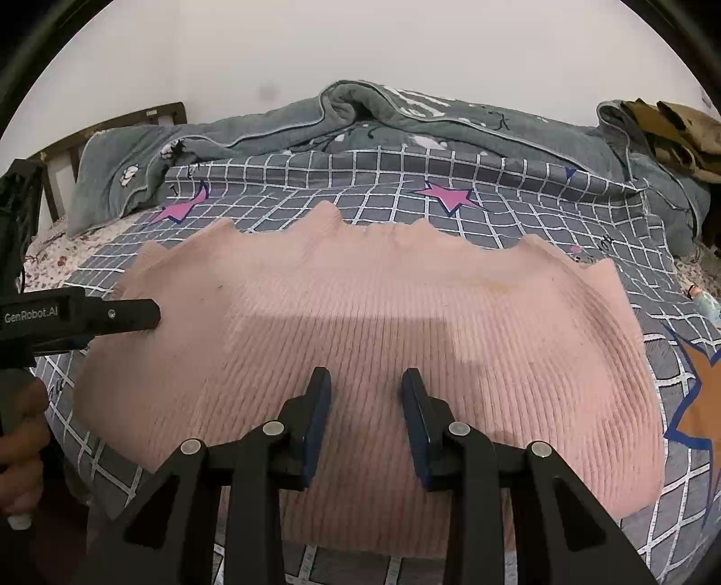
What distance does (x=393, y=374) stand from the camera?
120 millimetres

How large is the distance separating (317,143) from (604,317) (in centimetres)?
52.3

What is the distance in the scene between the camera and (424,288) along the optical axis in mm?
168

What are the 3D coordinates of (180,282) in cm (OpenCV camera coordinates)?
(-13.7, -1.8, 17.1)

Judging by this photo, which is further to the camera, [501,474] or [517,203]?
[517,203]

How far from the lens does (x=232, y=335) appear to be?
0.136 meters

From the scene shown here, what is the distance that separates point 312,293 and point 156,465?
0.422 feet

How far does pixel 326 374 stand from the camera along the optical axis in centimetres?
11.1

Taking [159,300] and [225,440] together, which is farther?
[159,300]

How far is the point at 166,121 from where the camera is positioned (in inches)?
28.84

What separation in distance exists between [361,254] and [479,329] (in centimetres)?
11.0

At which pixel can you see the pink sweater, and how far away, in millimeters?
[383, 324], 143 millimeters

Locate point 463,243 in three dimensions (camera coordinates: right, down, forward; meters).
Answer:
(0.087, -0.057, 0.235)

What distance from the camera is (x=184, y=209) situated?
15.61 inches

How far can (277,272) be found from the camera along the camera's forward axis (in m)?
0.186

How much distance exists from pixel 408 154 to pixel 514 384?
428 millimetres

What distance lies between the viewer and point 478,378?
113mm

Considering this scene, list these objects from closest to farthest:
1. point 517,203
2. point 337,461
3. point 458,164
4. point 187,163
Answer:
1. point 337,461
2. point 517,203
3. point 458,164
4. point 187,163

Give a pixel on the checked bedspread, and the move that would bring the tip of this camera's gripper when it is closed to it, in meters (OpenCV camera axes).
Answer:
(518, 212), offset (0.222, -0.175, 0.216)
